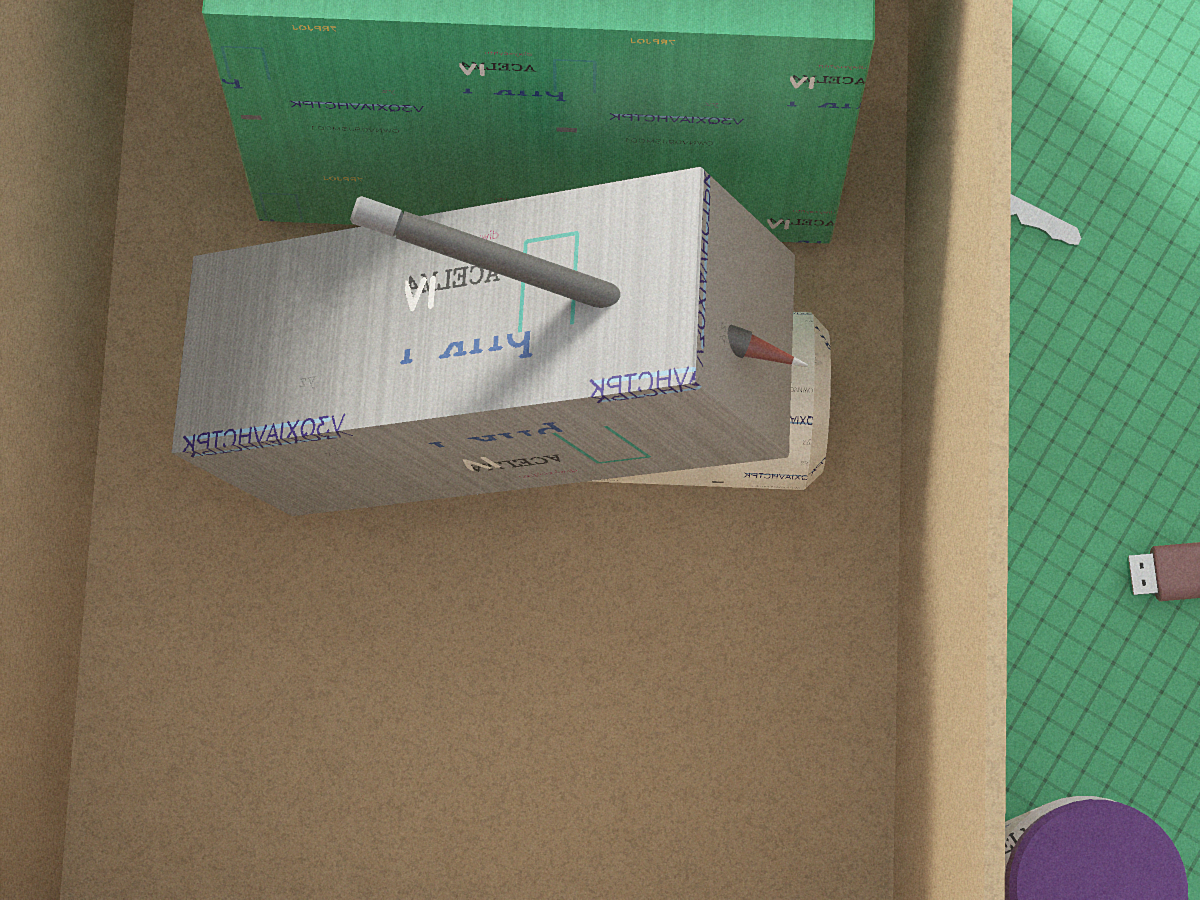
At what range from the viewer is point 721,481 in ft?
2.95

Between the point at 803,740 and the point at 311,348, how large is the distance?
0.23 metres

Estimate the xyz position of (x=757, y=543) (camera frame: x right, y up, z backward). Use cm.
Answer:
(5.6, -3.3, -93.0)

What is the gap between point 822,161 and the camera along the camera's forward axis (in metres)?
0.88

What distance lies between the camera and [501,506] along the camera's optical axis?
93.3 cm

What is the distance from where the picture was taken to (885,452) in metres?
0.94

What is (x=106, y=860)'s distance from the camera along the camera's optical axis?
907mm

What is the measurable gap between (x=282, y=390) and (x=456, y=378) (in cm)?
6.5

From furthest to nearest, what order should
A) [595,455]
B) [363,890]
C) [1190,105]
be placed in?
[1190,105] → [363,890] → [595,455]

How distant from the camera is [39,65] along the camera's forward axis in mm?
821

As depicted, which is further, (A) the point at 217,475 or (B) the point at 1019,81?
(B) the point at 1019,81

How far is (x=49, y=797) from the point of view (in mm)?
880

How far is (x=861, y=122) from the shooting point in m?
0.96

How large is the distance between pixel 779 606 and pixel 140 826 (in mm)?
237

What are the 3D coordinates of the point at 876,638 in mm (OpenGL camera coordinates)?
(98, -67, -923)

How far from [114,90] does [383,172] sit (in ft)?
0.37

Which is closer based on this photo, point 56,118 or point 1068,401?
point 56,118

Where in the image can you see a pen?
(525,268)
